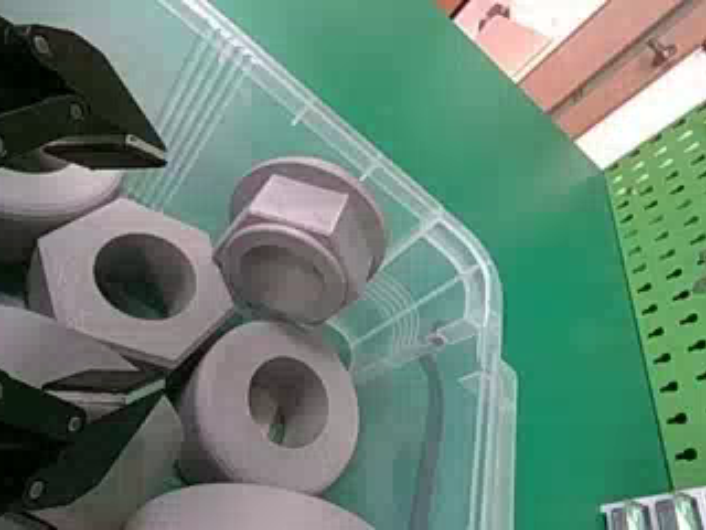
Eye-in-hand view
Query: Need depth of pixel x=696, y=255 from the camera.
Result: Looks like 73.1 cm.
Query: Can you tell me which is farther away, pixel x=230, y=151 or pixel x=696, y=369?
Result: Pixel x=696, y=369 is farther.
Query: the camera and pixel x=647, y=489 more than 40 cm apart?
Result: Yes.
